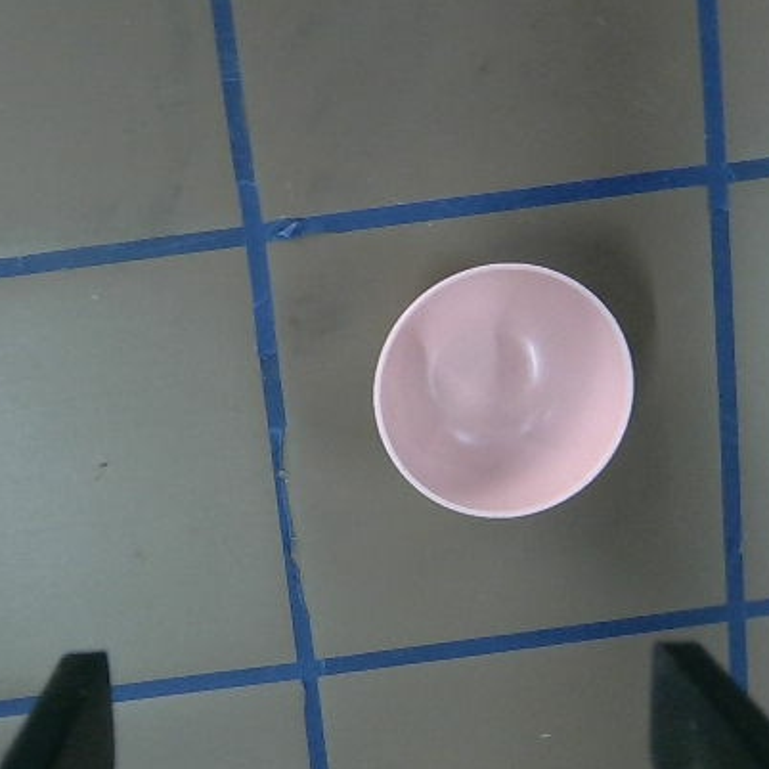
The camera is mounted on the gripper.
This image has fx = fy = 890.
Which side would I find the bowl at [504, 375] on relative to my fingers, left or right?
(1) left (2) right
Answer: 2
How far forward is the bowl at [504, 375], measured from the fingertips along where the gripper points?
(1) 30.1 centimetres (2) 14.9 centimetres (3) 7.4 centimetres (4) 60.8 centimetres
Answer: 1
